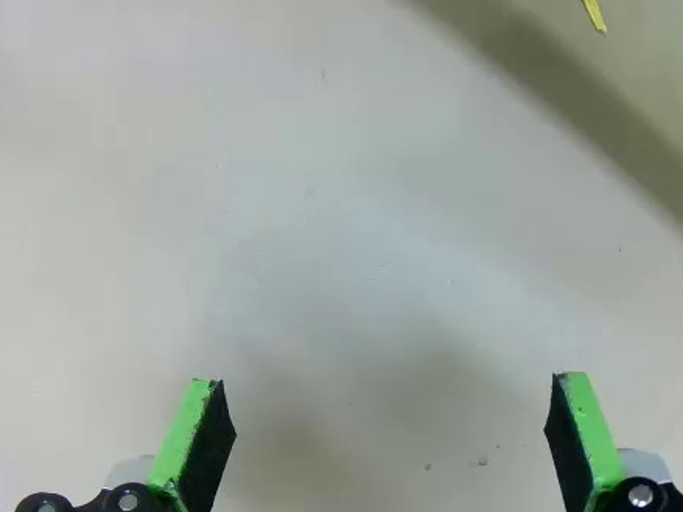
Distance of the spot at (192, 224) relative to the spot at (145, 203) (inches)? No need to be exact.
1 inch.
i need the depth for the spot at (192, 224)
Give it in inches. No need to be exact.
10 inches.
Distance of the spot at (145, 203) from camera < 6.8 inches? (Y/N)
N.
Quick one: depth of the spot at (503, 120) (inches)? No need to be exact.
10 inches.
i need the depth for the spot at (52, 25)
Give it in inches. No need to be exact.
10 inches.
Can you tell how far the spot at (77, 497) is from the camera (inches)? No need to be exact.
9 inches.
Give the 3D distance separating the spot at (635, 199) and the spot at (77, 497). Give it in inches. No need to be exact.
12 inches.
